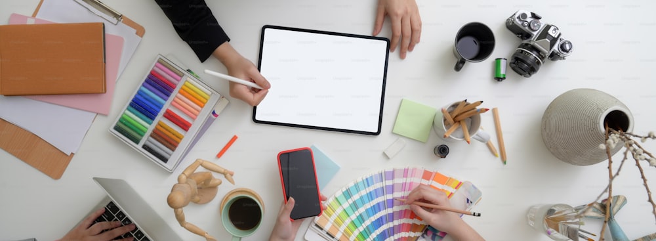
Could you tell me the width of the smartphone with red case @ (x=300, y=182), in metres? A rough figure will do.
0.07 metres

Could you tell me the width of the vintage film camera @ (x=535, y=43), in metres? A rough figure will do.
0.13 metres

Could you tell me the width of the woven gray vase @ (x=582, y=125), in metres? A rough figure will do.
0.17 metres

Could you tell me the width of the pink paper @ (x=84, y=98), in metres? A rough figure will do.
0.19 metres

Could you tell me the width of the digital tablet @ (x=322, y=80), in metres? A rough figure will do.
0.28 metres

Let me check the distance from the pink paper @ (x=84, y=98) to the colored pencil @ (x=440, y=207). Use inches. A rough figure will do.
31 inches

